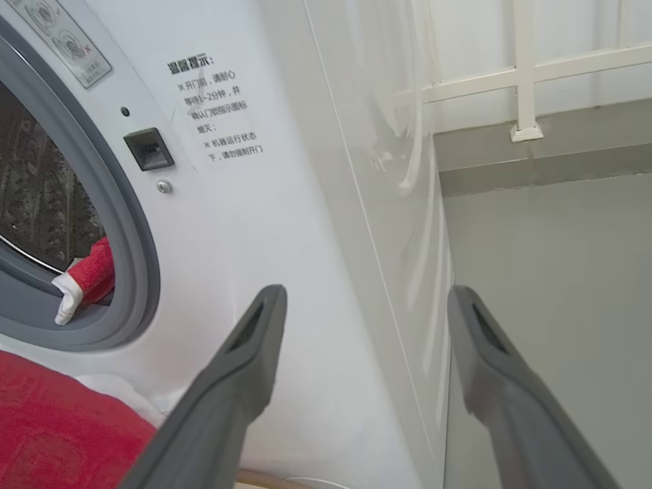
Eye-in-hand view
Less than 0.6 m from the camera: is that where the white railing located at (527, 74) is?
no
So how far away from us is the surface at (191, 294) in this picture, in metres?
0.286 m
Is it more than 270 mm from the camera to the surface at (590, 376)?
yes
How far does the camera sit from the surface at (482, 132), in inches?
39.6 in
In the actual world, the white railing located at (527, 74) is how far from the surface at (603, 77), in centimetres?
23.4 cm
